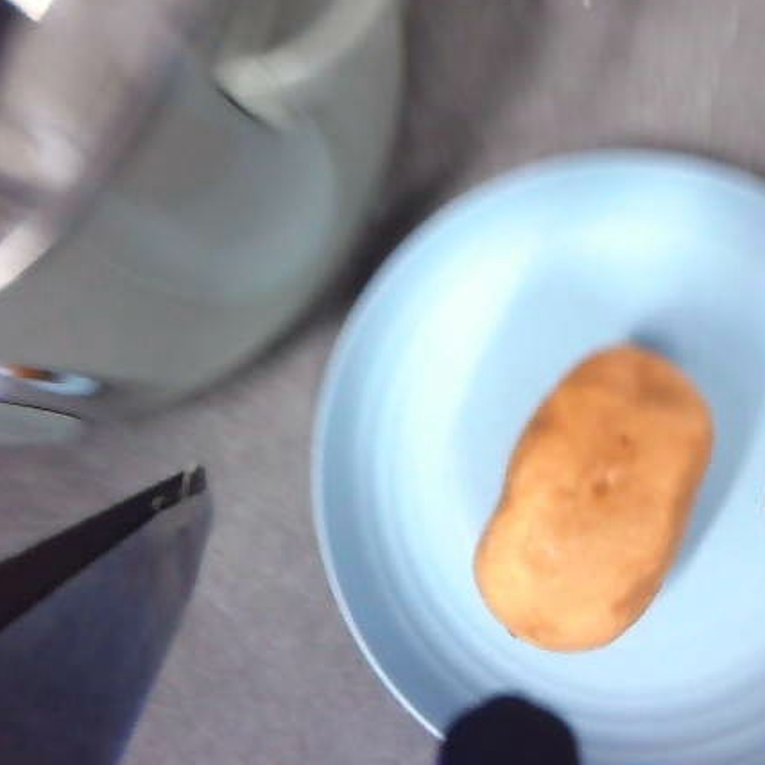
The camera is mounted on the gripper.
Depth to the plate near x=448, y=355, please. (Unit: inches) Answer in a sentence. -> From where the picture was taken, the plate near x=448, y=355 is about 11.5 inches away.
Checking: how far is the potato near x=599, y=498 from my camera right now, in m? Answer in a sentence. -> The depth of the potato near x=599, y=498 is 0.228 metres.
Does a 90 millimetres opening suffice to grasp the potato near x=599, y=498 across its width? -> yes
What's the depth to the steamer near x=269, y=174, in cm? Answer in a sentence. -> Relative to the camera, the steamer near x=269, y=174 sits at a depth of 22.6 centimetres.
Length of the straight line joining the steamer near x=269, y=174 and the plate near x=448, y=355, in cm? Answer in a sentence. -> The segment joining the steamer near x=269, y=174 and the plate near x=448, y=355 has a length of 9.5 centimetres.
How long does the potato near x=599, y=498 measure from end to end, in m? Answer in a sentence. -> The object referred to as the potato near x=599, y=498 is roughly 0.094 metres long.
